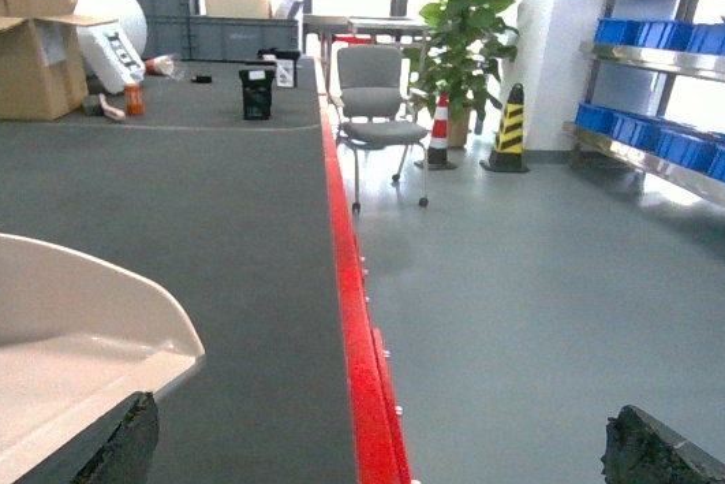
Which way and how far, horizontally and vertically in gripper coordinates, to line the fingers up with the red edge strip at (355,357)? right 0.6 centimeters / down 24.6 centimeters
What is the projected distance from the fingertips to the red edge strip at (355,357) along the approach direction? 35.6 centimeters
